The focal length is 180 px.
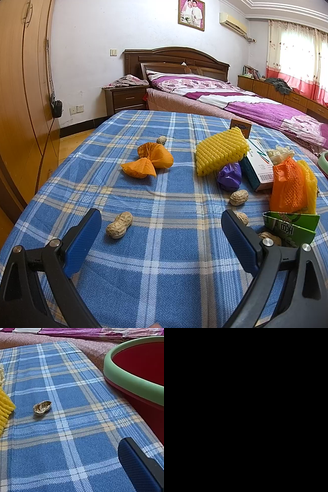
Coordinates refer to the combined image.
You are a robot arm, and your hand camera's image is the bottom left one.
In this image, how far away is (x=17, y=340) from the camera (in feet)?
3.354

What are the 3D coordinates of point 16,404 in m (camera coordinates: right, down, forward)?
(-0.087, -0.006, 0.229)

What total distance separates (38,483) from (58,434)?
0.200 feet

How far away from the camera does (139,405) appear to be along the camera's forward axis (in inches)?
8.60

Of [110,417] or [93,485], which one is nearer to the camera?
[93,485]

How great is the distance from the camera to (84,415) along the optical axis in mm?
211

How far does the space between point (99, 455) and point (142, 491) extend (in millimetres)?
81

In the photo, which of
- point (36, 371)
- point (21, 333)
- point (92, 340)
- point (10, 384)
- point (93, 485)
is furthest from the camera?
point (21, 333)

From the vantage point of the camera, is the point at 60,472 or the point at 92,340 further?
the point at 92,340

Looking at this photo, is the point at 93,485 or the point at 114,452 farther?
the point at 114,452

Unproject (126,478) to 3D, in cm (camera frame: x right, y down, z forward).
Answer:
(3.9, 5.7, 14.2)

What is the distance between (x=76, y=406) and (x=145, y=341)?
0.813 ft

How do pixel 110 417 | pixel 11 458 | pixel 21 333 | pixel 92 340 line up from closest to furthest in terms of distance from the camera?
pixel 11 458, pixel 110 417, pixel 92 340, pixel 21 333

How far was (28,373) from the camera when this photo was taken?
0.307m

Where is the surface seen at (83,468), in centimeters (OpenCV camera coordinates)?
(0.3, 5.1, 15.2)

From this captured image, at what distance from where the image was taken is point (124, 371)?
0.229 m

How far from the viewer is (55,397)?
0.796 feet

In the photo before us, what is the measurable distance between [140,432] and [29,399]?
0.152 meters

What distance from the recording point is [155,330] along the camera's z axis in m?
0.641

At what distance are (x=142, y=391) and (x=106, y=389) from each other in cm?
6.5

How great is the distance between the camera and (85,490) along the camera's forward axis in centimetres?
13.3

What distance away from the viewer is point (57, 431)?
188 millimetres

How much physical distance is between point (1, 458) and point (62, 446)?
0.060 metres
